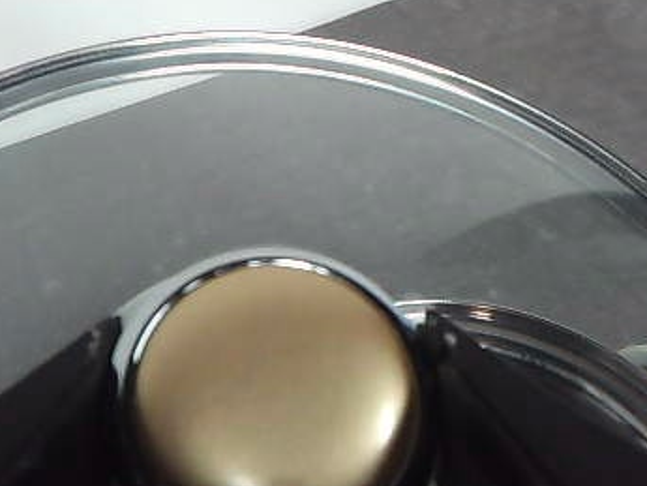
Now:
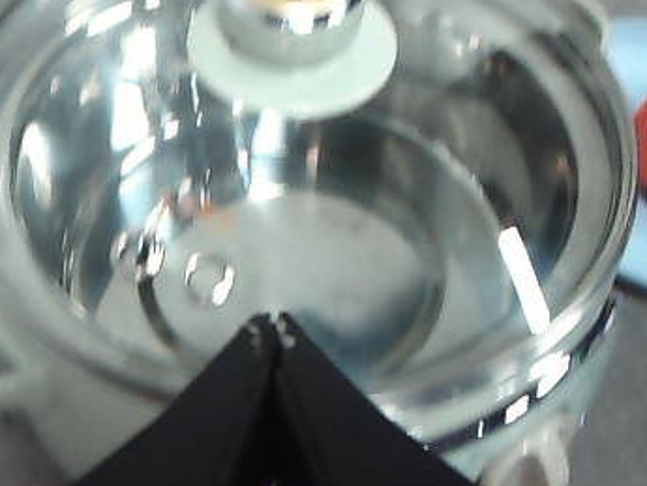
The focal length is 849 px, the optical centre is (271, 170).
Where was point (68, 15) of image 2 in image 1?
hidden
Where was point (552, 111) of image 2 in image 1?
out of view
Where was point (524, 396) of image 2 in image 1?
out of view
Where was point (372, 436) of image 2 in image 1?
on the gripper
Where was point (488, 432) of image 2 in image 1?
out of view
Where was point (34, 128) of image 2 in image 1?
out of view
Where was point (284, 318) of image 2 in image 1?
on the gripper
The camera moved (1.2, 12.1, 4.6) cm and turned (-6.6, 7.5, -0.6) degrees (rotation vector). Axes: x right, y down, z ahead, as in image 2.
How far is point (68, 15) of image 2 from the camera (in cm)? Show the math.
In image 1: hidden, so can't triangulate
Depth ≈ 34.2 cm
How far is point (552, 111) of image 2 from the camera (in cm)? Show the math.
In image 1: out of view, so can't triangulate
Depth ≈ 32.6 cm
